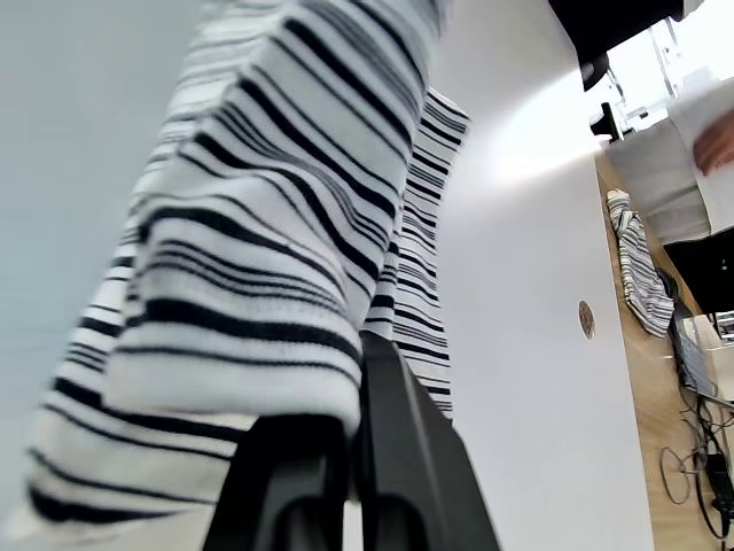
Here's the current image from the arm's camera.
distance the surface at [39, 426] and the surface at [602, 230]
In centimetres, please. Tell me briefly.
=> Estimated: 64.2cm.
distance the surface at [361, 409] and the surface at [692, 378]
In centimetres, please. Tell me briefly.
=> Estimated: 88.8cm.
distance the surface at [403, 388] and the surface at [405, 393]
In centimetres, please. Tell me briefly.
=> Estimated: 0.1cm.
What distance separates the surface at [602, 230] from the camera, in centimetres? Tell me briefly.
=> 52.8cm.
How much further from the lens than the surface at [403, 388] is the surface at [692, 378], in centimetres? Tell me briefly.
=> Something like 60.6cm.
